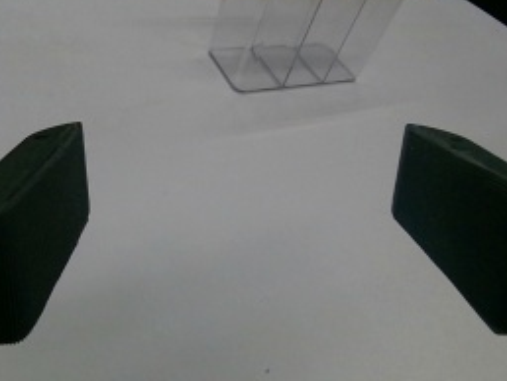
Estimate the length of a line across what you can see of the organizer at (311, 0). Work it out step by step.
True span ≈ 13.3 cm
Edges: (221, 7), (387, 22)
Span in pixels = √((387 - 221)² + (22 - 7)²) = 167 px
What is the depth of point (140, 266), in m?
0.21
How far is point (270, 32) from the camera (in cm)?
29.7
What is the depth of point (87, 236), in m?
0.22
